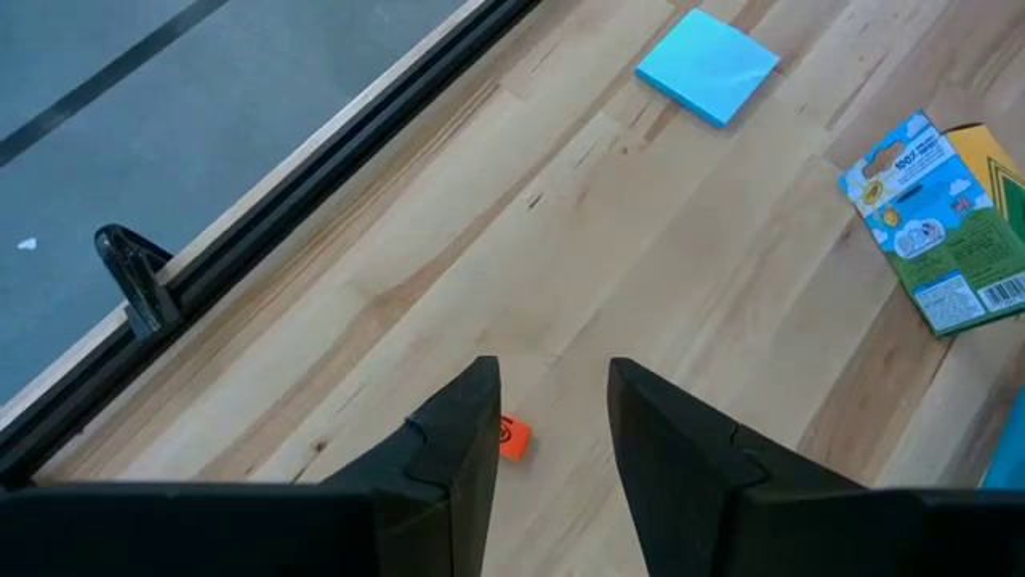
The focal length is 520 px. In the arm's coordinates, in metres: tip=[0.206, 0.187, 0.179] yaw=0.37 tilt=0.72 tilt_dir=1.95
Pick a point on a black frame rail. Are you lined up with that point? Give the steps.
Black frame rail: at (66, 407)
Where the gripper would land if lowered straight down: (540, 454)
Error right in the image ≈ -0.272 m
Error up in the image ≈ 0.025 m
Image right, in the arm's axes = (cos(yaw), sin(yaw)) = (cos(0.37), sin(0.37)) = (0.932, 0.362)
Image up, in the arm's axes = (-sin(yaw), cos(yaw)) = (-0.362, 0.932)
Move = error right × image right + error up × image up = -0.272 × (0.932, 0.362) + 0.025 × (-0.362, 0.932) = (-0.263, -0.075) m
Target = tip + move = (0.206, 0.187) + (-0.263, -0.075) = (-0.057, 0.112) m
Length of the move = √((-0.263)² + (-0.075)²) = 0.273 m
Lined up (within 0.02 m)? 0.273 ≥ 0.02, so no
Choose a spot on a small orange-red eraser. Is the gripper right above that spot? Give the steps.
Small orange-red eraser: at (514, 438)
Where the gripper would land if lowered straight down: (540, 454)
Error right in the image ≈ -0.015 m
Error up in the image ≈ 0.009 m
Image right, in the arm's axes = (cos(yaw), sin(yaw)) = (cos(0.37), sin(0.37)) = (0.932, 0.362)
Image up, in the arm's axes = (-sin(yaw), cos(yaw)) = (-0.362, 0.932)
Move = error right × image right + error up × image up = -0.015 × (0.932, 0.362) + 0.009 × (-0.362, 0.932) = (-0.017, 0.003) m
Target = tip + move = (0.206, 0.187) + (-0.017, 0.003) = (0.189, 0.190) m
Length of the move = √((-0.017)² + 0.003²) = 0.017 m
Lined up (within 0.02 m)? 0.017 < 0.02, so yes
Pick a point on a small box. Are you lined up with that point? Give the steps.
Small box: at (707, 64)
Where the gripper would land if lowered straight down: (540, 454)
Error right in the image ≈ 0.129 m
Error up in the image ≈ 0.275 m
Image right, in the arm's axes = (cos(yaw), sin(yaw)) = (cos(0.37), sin(0.37)) = (0.932, 0.362)
Image up, in the arm's axes = (-sin(yaw), cos(yaw)) = (-0.362, 0.932)
Move = error right × image right + error up × image up = 0.129 × (0.932, 0.362) + 0.275 × (-0.362, 0.932) = (0.021, 0.303) m
Target = tip + move = (0.206, 0.187) + (0.021, 0.303) = (0.227, 0.490) m
Length of the move = √(0.021² + 0.303²) = 0.304 m
Lined up (within 0.02 m)? 0.304 ≥ 0.02, so no
